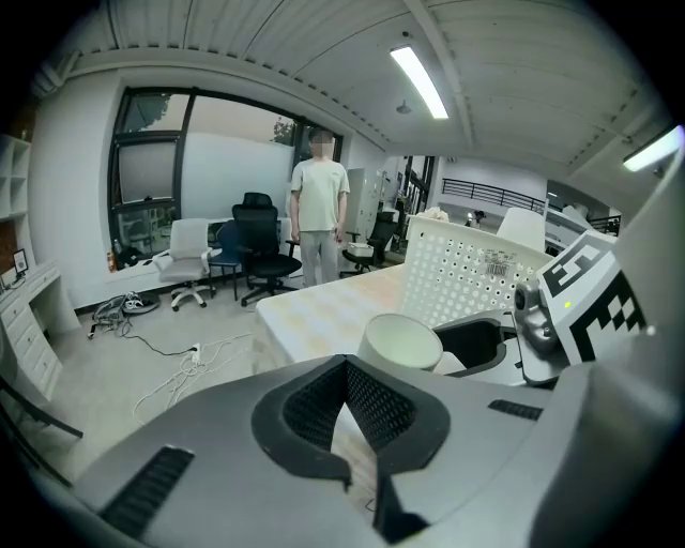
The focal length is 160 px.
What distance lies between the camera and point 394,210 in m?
3.28

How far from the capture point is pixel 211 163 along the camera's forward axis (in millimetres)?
1515

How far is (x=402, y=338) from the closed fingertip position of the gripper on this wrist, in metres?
0.07

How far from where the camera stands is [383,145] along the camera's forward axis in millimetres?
2959

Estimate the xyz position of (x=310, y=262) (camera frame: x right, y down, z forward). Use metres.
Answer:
(-0.312, -0.141, 1.582)

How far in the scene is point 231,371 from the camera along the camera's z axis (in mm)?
871

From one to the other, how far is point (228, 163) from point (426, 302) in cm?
272.6

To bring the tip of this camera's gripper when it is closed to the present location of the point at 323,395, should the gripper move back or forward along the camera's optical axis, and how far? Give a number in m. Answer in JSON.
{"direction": "back", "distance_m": 0.027}

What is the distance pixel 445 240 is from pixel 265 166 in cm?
277.0

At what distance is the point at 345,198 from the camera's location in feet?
4.84

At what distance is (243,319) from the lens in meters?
1.35

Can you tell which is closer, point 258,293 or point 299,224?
point 299,224

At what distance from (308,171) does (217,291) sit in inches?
65.98

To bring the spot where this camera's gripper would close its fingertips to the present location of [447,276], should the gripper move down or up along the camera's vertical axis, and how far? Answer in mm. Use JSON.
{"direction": "up", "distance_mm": 54}

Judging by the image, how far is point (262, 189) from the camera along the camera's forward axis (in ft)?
7.10

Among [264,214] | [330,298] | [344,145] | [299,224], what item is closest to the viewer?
[330,298]

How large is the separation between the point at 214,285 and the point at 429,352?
7.744 ft

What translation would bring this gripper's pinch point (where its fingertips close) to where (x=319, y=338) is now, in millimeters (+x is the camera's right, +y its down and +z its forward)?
(-47, 51, 152)

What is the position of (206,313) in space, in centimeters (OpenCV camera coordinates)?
(-133.9, 35.5, 129.9)

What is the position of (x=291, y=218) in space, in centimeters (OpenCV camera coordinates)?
(-46.1, -52.9, 138.8)

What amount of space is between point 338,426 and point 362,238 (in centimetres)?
306.3

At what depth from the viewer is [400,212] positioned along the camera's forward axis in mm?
3714

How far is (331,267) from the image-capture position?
5.360 ft

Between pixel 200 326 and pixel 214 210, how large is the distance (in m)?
1.60

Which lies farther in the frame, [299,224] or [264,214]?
[264,214]

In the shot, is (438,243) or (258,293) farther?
(258,293)

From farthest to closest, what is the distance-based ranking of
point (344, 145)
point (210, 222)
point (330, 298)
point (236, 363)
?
point (344, 145), point (210, 222), point (236, 363), point (330, 298)
